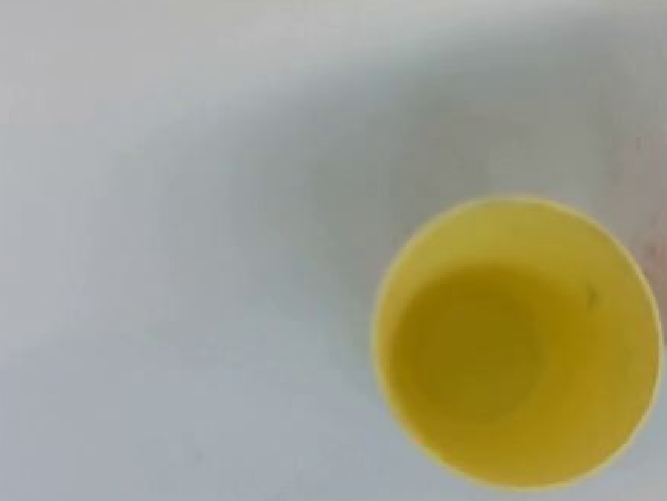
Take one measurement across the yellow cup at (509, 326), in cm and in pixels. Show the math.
Physical size ≈ 8.8 cm
Opposite edges: (452, 211), (583, 474)
Size in the image = √((583 − 452)² + (474 − 211)²) = 294 px
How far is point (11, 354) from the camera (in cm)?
34.1
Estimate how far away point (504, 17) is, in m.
0.381
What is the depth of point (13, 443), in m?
0.335
